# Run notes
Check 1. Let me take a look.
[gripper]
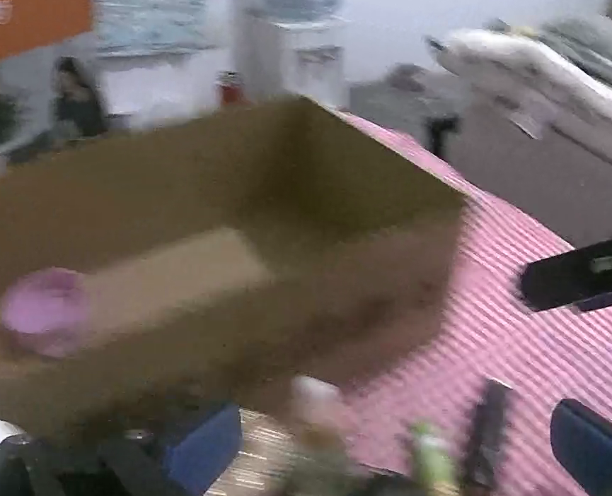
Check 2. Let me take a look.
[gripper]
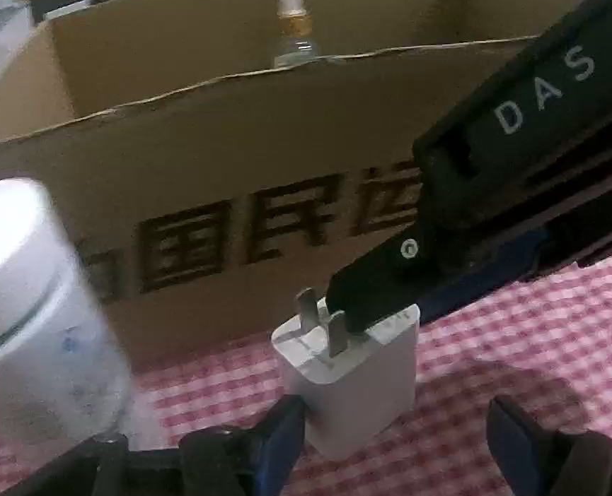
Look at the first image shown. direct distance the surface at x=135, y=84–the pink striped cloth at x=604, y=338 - 1772 mm.
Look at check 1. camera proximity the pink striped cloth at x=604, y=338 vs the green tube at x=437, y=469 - The green tube.
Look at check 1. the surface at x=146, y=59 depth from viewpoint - 1736 mm.
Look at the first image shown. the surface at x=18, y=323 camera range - 385 mm.
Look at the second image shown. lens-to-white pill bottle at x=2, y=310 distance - 105 mm.
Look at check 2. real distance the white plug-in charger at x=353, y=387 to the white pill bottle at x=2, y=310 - 97 mm.
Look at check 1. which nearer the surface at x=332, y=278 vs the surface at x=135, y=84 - The surface at x=332, y=278.
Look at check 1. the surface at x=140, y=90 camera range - 1783 mm.
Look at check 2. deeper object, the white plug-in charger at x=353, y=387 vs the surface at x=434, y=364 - The surface at x=434, y=364.
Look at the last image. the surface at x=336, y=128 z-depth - 173 mm.
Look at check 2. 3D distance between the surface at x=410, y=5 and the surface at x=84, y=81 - 248 mm.
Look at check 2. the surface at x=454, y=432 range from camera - 176 mm.
